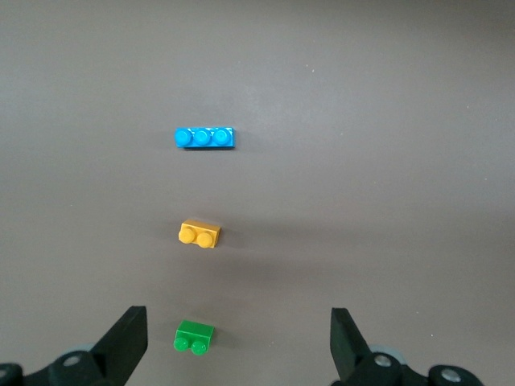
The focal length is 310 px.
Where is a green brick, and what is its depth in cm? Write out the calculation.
Position in the image: (193, 335)
Edges: (175, 334), (210, 341)
Span in pixels = sqrt((210 - 175)^2 + (341 - 334)^2) = 36 px
Physical span: about 6.4 cm
Depth = focal length * physical span / span in pixels = 310 * 6.4 / 36 = 55.1 cm
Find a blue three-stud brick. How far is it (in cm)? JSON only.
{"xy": [204, 137], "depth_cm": 50.6}
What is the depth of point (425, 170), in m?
0.550
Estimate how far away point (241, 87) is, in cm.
54.2
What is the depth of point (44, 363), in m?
0.616
